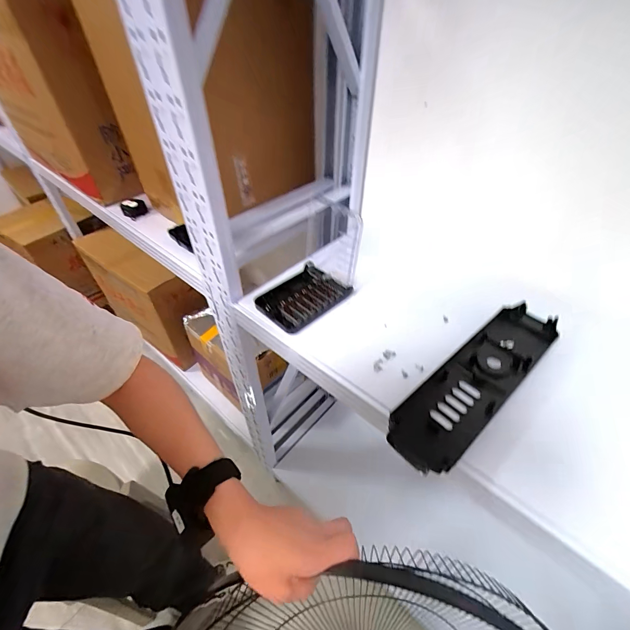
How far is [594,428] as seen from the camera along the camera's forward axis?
2.236ft

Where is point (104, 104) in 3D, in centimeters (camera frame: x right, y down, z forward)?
(-49.2, -49.2, 74.6)

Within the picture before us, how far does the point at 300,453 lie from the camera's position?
3.817ft

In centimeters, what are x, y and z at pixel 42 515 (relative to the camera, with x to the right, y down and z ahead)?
(-45.2, 33.3, 53.1)

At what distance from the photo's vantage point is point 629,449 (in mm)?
656

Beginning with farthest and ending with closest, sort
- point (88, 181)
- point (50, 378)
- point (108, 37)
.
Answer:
point (88, 181)
point (108, 37)
point (50, 378)

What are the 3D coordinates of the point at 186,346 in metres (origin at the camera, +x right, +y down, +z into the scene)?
(-0.520, 0.128, 1.294)

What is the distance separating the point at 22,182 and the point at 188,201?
2.30 meters

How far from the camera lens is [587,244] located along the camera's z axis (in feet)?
1.78

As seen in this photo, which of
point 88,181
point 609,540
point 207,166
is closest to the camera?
point 207,166

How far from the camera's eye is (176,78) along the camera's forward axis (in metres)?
0.36

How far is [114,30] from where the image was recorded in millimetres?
545

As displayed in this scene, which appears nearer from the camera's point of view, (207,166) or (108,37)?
(207,166)

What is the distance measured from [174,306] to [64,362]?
99.4 centimetres

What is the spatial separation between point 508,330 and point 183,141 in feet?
1.84

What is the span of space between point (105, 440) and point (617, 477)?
1.61m

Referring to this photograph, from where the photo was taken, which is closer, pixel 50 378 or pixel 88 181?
pixel 50 378

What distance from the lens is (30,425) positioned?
1240mm

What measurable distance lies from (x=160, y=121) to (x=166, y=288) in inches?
34.54

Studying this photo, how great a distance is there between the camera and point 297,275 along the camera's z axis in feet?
2.08

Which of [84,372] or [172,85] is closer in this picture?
[84,372]

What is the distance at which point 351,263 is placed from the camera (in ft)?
1.87

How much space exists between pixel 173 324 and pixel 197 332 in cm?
19.7
